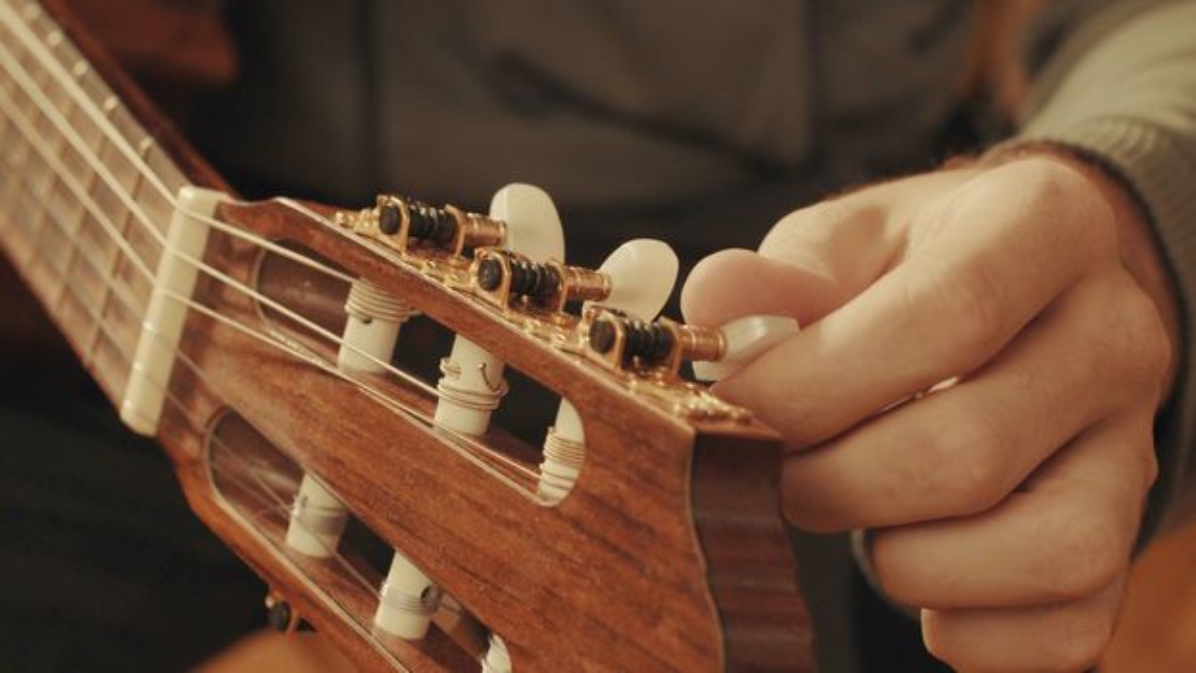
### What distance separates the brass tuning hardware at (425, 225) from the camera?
around 37.2 cm

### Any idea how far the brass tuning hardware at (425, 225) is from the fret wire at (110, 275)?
around 13.7 cm

